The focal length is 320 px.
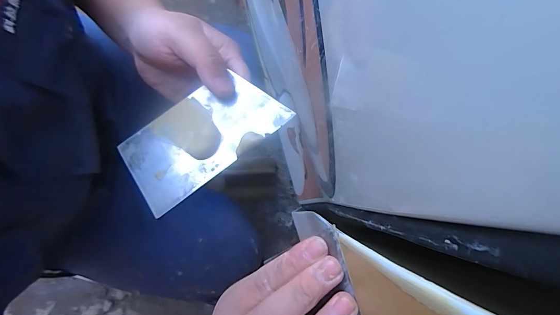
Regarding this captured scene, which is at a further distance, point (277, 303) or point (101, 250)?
point (101, 250)

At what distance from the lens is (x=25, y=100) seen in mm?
267

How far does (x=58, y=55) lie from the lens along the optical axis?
30.1 centimetres

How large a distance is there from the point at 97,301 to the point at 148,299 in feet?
0.43

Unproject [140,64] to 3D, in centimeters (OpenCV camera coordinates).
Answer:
(-12.9, -8.6, 31.0)

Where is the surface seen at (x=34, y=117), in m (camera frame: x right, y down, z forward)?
(-0.199, -0.032, 0.279)

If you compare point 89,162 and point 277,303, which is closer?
point 277,303

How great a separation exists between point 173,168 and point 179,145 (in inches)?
0.79

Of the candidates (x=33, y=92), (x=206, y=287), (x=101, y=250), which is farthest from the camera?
(x=206, y=287)

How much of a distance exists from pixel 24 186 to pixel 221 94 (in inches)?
7.16

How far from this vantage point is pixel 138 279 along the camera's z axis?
0.52 m

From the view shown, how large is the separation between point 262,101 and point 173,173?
90 millimetres

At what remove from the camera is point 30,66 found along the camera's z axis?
27.5 centimetres

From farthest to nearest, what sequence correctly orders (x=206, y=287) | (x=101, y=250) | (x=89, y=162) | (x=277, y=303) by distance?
(x=206, y=287), (x=101, y=250), (x=89, y=162), (x=277, y=303)

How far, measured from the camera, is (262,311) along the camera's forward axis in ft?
0.60

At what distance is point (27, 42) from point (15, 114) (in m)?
0.06

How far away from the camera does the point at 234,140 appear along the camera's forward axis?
0.840 feet

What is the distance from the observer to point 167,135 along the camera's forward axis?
0.27m

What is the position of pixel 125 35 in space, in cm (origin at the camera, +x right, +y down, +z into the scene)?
(-14.3, -11.4, 31.3)

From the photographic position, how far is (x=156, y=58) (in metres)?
0.28

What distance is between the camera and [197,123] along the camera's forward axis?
0.27m

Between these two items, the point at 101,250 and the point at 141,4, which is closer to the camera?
the point at 141,4

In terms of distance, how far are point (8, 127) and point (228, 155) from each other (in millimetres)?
154
